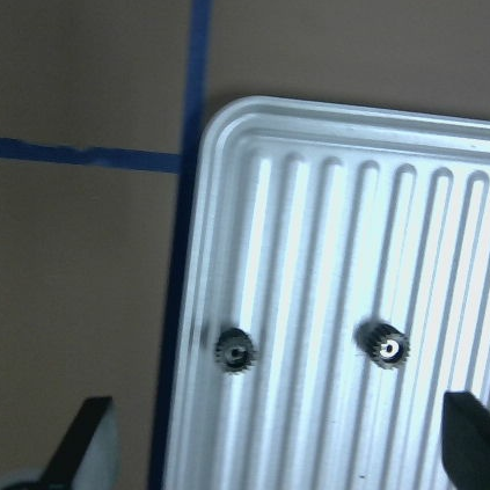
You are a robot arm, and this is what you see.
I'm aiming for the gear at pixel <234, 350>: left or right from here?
Left for the gear at pixel <234, 350>.
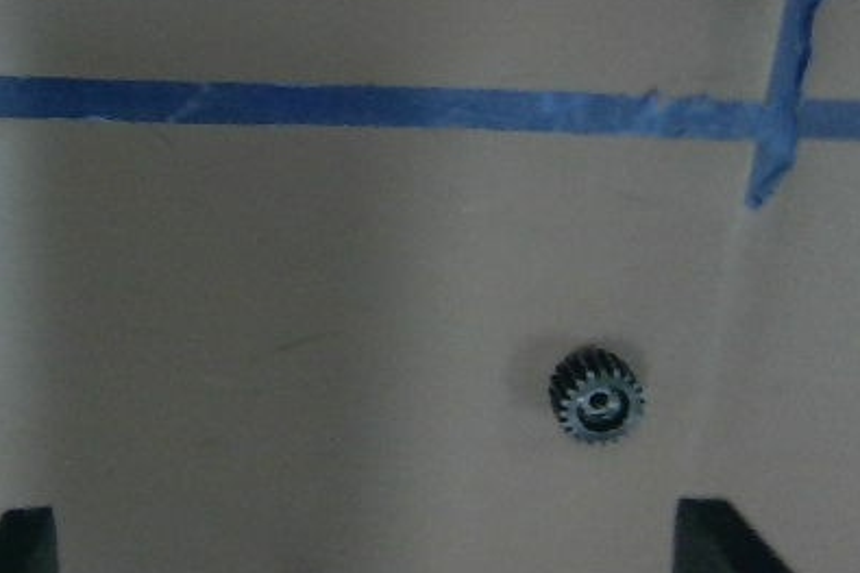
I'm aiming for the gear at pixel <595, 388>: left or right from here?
Right for the gear at pixel <595, 388>.
